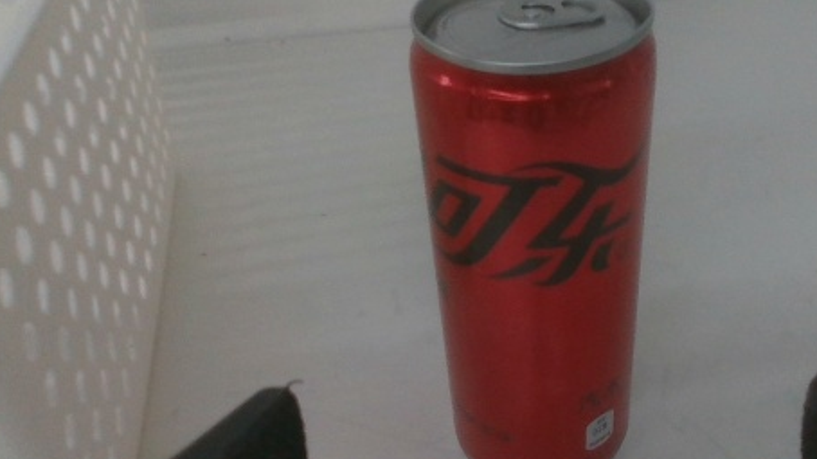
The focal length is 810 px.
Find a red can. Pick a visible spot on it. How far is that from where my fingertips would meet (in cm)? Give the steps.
Where the fingertips would meet: at (558, 434), depth ≈ 11.9 cm
Red can: at (533, 225), depth ≈ 18.6 cm
Ahead = object depth − fingertip depth = 18.6 − 11.9 = 6.7 cm
Right of the fingertips ≈ -0.3 cm
Down from the fingertips ≈ -3.1 cm
Distance = √(ahead² + right² + down²) = √(6.7² + (-0.3)² + (-3.1)²) = 7.4 cm
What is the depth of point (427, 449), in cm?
27.2
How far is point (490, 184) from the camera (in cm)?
18.0
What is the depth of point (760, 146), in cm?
40.7
